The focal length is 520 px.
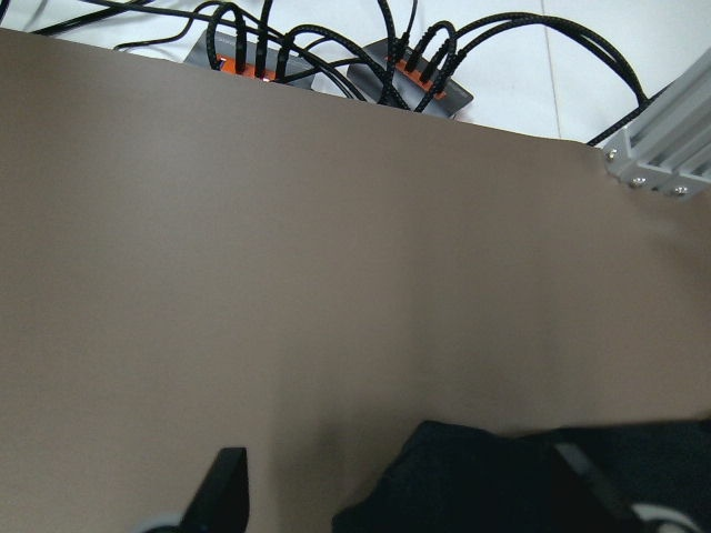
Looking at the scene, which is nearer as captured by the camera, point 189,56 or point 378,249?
point 378,249

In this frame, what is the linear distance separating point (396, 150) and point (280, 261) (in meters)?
0.109

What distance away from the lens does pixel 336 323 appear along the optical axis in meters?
0.271

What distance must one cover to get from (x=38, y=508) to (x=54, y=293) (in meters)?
0.095

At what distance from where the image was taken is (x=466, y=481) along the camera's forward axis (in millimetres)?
236

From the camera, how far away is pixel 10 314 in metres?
0.238

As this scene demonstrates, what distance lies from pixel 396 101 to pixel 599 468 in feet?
0.869

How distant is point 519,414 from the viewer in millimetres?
267

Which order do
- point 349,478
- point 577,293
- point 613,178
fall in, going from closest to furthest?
point 349,478, point 577,293, point 613,178

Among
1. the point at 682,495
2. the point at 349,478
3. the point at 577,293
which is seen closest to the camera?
the point at 349,478

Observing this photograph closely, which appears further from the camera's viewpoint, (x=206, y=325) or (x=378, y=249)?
(x=378, y=249)

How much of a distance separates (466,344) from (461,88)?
0.253 m

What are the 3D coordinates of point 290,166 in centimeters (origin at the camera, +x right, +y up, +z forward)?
(-3.9, 6.1, 30.7)

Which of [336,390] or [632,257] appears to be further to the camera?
[632,257]

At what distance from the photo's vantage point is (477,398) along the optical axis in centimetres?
26.7

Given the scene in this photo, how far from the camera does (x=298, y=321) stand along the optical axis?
0.266m

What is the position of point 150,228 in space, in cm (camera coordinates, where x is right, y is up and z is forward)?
(-10.8, 2.2, 27.2)

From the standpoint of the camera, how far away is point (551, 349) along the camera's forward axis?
0.291 metres

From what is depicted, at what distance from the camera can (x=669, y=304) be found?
1.063 feet

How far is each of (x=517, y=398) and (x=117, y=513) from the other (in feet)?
0.637

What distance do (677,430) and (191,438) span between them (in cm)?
25.3

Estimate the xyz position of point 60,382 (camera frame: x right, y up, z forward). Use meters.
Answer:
(-0.130, -0.050, 0.228)

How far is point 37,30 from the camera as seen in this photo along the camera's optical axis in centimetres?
37.7
